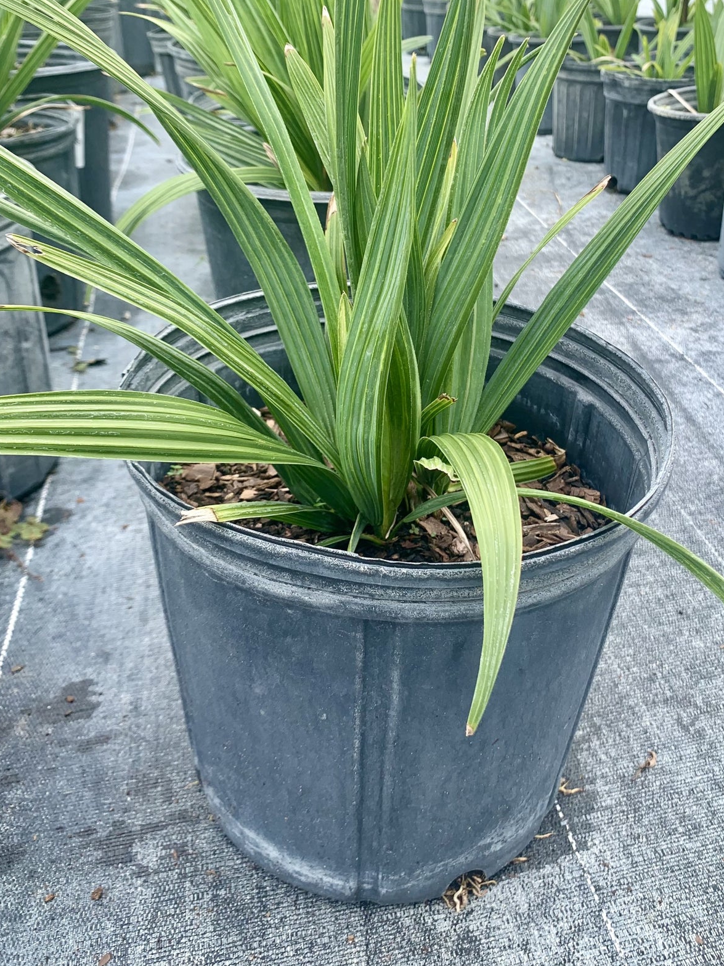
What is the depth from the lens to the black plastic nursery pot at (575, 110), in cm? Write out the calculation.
Edges: (578, 61), (578, 161)
Physical size across the view ≈ 33.7 cm
Apparent size = 161 − 61 = 100 px
Focal length ≈ 870 px
Depth = focal length × physical size / apparent size = 870 × 33.7 / 100 = 293.2 cm
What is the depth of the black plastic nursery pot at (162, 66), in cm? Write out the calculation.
Edges: (158, 28), (176, 96)
Physical size across the view ≈ 28.2 cm
Apparent size = √((176 − 158)² + (96 − 28)²) = 70 px
Depth = focal length × physical size / apparent size = 870 × 28.2 / 70 = 350.5 cm
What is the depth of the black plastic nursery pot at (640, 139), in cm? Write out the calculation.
Edges: (625, 73), (625, 193)
Physical size across the view ≈ 35.8 cm
Apparent size = 193 − 73 = 120 px
Depth = focal length × physical size / apparent size = 870 × 35.8 / 120 = 259.5 cm
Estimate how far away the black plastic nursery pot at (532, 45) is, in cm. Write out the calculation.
Edges: (524, 36), (540, 135)
Physical size across the view ≈ 37.8 cm
Apparent size = √((540 − 524)² + (135 − 36)²) = 100 px
Depth = focal length × physical size / apparent size = 870 × 37.8 / 100 = 328.9 cm
